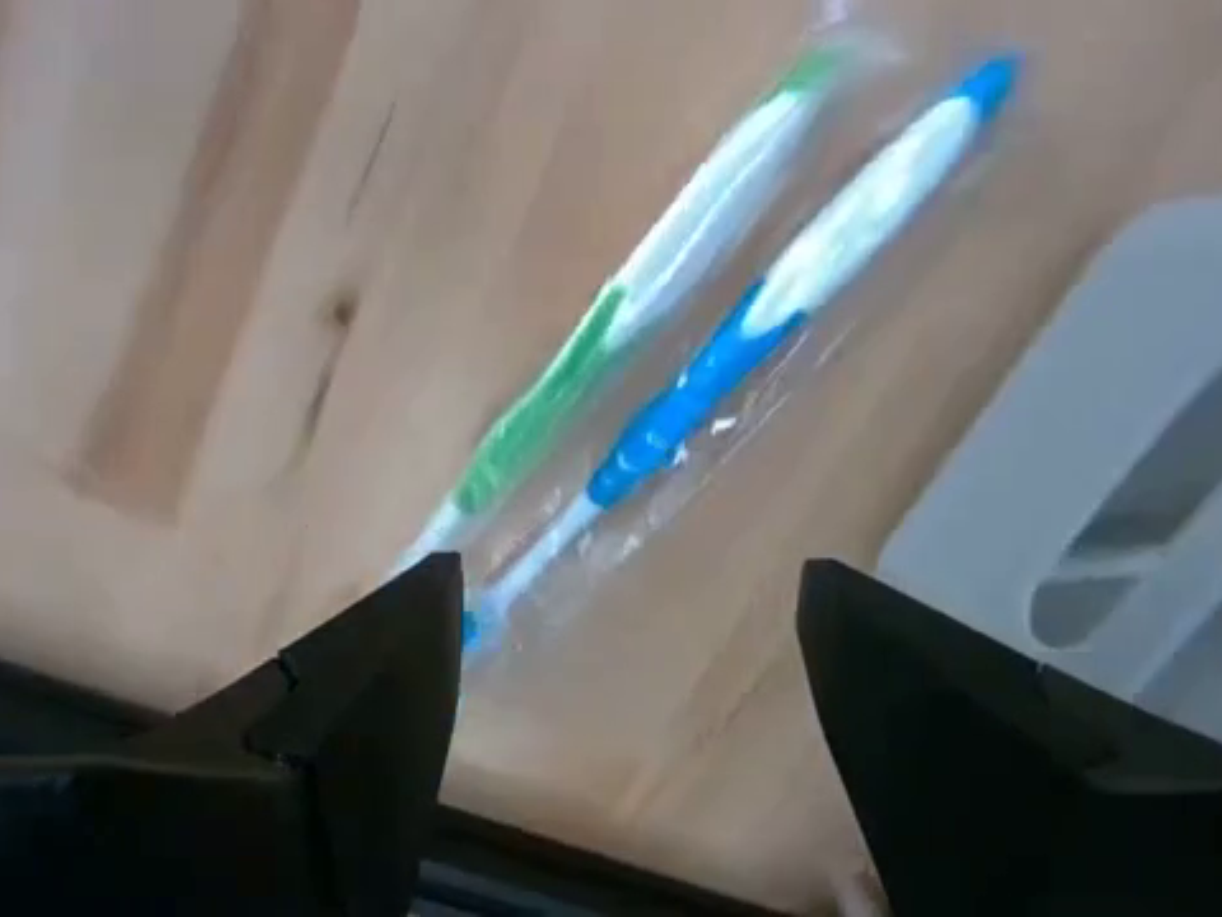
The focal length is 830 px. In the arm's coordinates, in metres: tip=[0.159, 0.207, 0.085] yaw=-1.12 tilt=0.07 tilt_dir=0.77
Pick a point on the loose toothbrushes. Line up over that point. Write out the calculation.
Loose toothbrushes: at (729, 383)
Where the gripper would land: (623, 450)
Gap right in the image ≈ 0.022 m
Gap up in the image ≈ 0.016 m
Image right, in the arm's axes = (cos(yaw), sin(yaw)) = (cos(-1.12), sin(-1.12)) = (0.436, -0.900)
Image up, in the arm's axes = (-sin(yaw), cos(yaw)) = (0.900, 0.436)
Move = gap right × image right + gap up × image up = 0.022 × (0.436, -0.900) + 0.016 × (0.900, 0.436) = (0.024, -0.013) m
Goal = tip + move = (0.159, 0.207) + (0.024, -0.013) = (0.183, 0.194) m
Length of the move = √(0.024² + (-0.013)²) = 0.027 m
Lined up before moving (within 0.02 m)? 0.027 ≥ 0.02, so no
